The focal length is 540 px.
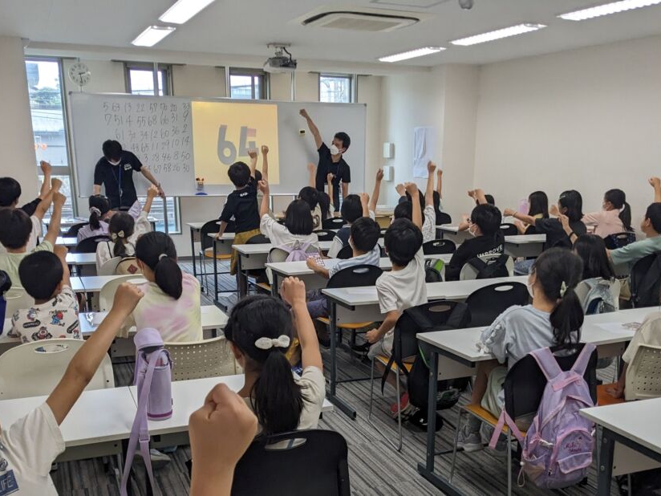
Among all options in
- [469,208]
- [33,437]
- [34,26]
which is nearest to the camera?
[33,437]

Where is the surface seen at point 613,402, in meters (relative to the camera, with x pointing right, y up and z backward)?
(1.36, -0.74, -2.64)

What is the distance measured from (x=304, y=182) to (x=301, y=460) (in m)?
7.17

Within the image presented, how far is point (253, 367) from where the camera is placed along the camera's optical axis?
4.95 ft

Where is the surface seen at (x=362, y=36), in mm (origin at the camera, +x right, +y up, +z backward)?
(371, 2433, -6201)

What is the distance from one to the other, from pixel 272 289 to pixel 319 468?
3001mm

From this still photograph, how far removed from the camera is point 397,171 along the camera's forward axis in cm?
965

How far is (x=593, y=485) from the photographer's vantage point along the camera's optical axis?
2.74m

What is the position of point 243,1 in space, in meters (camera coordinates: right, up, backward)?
(-0.76, 2.14, -4.62)

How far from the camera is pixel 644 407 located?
1.99 meters

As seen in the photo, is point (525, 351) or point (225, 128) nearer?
point (525, 351)

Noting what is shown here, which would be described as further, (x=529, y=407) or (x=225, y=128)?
(x=225, y=128)

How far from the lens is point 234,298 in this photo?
6247 millimetres

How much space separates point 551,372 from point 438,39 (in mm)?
5153

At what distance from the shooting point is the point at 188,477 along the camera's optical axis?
8.73 feet

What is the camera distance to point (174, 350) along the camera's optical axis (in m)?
2.37

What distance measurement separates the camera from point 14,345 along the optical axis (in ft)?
8.56

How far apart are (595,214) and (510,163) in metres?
2.39

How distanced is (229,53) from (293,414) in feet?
22.0

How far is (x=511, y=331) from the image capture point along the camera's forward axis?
92.5 inches

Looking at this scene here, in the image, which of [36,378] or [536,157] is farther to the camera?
[536,157]

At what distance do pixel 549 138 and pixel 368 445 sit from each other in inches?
236

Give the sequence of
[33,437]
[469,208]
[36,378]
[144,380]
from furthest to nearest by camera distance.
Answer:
[469,208], [36,378], [144,380], [33,437]
